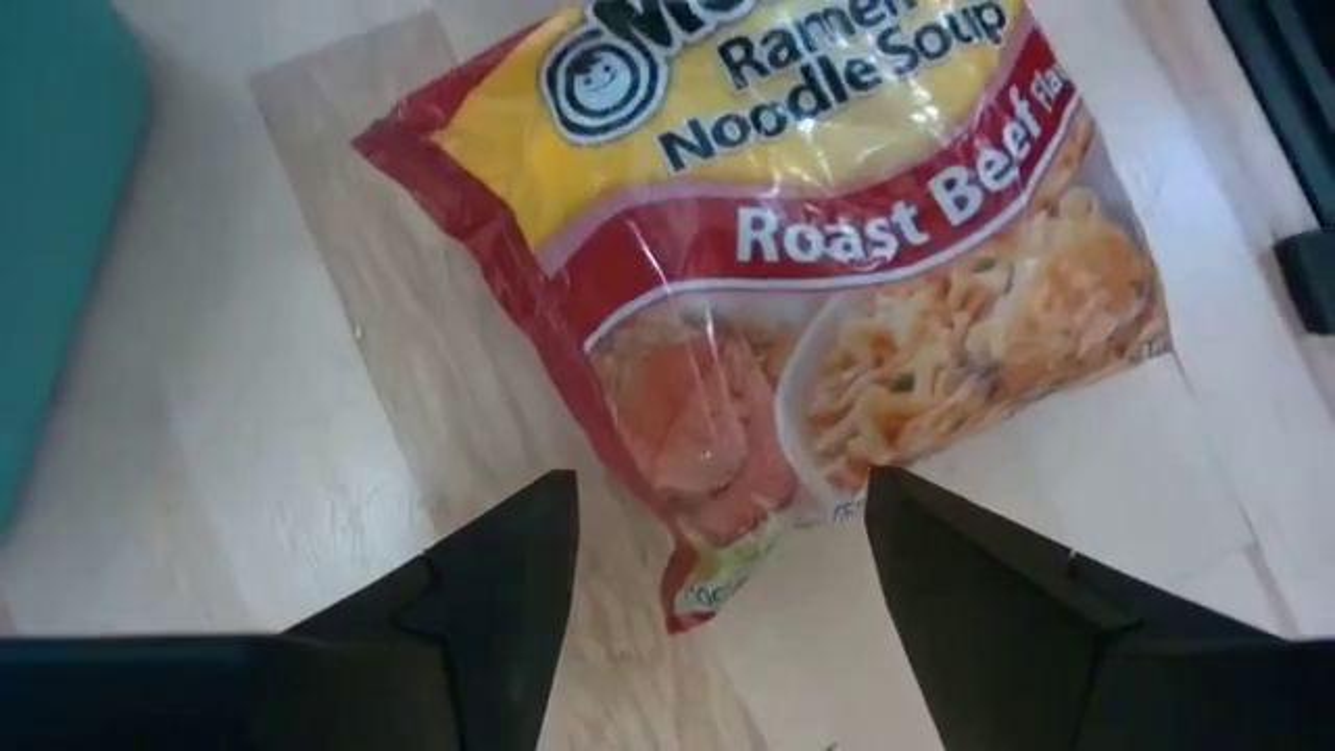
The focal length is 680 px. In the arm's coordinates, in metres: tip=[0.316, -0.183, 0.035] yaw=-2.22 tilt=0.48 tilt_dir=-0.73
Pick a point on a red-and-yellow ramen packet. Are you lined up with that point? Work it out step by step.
Red-and-yellow ramen packet: at (835, 272)
Going straight down, the gripper lands at: (734, 500)
Gap right in the picture ≈ 0.016 m
Gap up in the picture ≈ 0.036 m
Picture right, in the arm's axes = (cos(yaw), sin(yaw)) = (cos(-2.22), sin(-2.22)) = (-0.605, -0.797)
Picture up, in the arm's axes = (-sin(yaw), cos(yaw)) = (0.797, -0.605)
Move = gap right × picture right + gap up × picture up = 0.016 × (-0.605, -0.797) + 0.036 × (0.797, -0.605) = (0.019, -0.035) m
New position = tip + move = (0.316, -0.183) + (0.019, -0.035) = (0.335, -0.218) m
Length of the move = √(0.019² + (-0.035)²) = 0.040 m
Lined up (within 0.02 m)? 0.040 ≥ 0.02, so no
